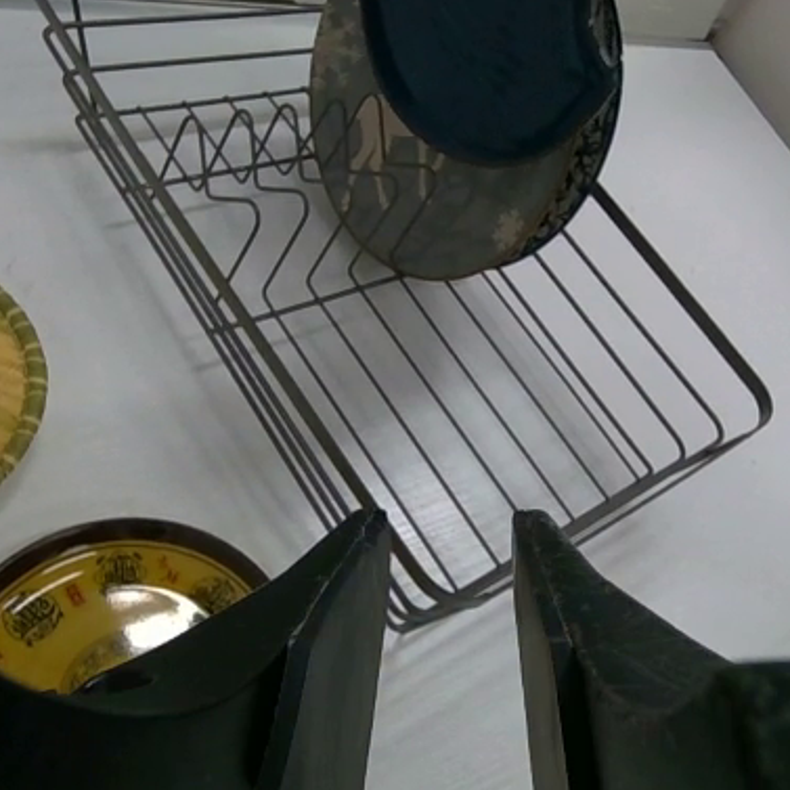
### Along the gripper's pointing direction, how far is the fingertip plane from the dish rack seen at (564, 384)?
About 29.6 centimeters

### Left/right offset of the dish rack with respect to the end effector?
6.5 centimeters right

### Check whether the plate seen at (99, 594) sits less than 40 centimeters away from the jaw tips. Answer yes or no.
Yes

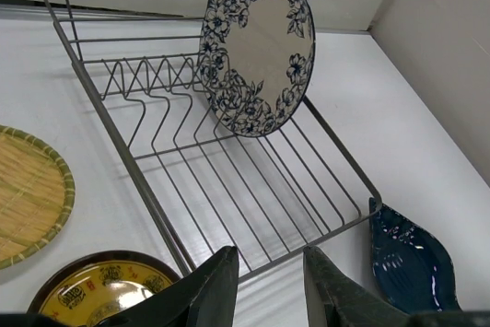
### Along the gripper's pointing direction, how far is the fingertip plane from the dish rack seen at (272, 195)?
About 26.4 centimeters

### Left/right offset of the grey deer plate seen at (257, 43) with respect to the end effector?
2.6 centimeters left

